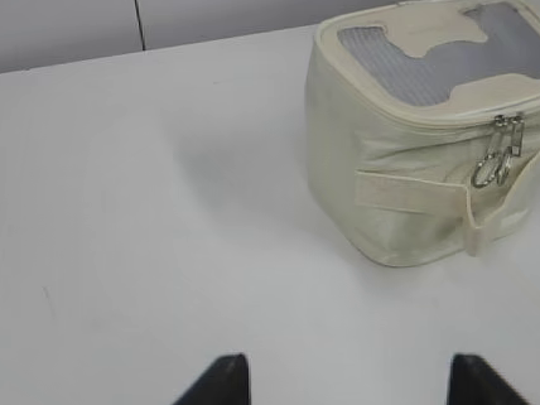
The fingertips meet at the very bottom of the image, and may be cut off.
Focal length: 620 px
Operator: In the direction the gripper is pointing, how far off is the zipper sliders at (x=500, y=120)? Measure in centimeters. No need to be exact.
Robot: The zipper sliders at (x=500, y=120) is 25 cm ahead.
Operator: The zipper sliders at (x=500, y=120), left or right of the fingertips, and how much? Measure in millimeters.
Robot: 88 mm right, roughly.
